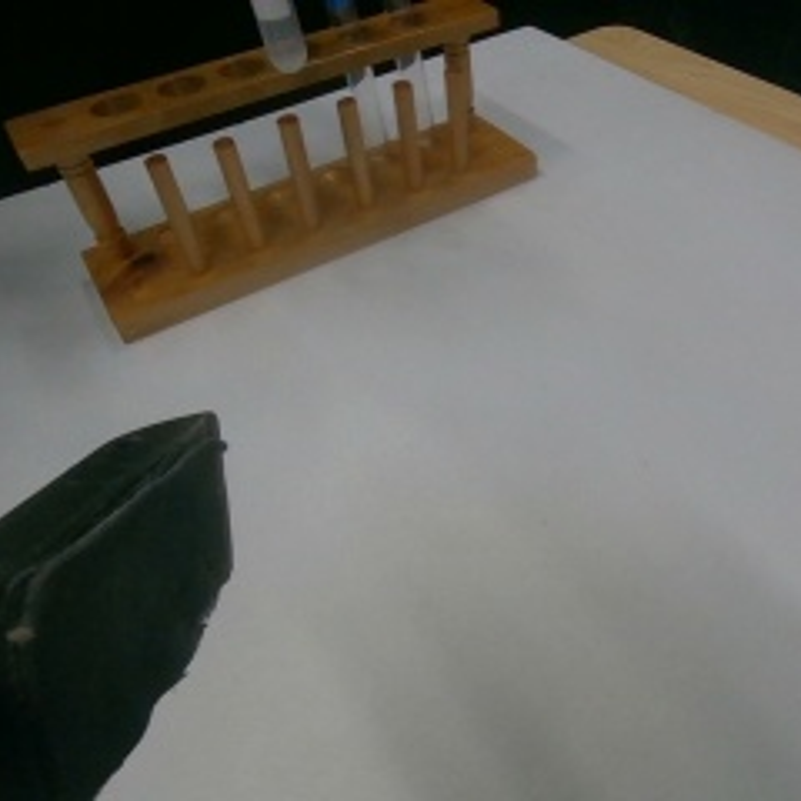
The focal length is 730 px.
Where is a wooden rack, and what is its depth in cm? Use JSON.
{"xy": [175, 268], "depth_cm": 35.4}
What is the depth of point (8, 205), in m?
0.432
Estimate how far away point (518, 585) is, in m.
0.246
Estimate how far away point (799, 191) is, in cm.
40.5
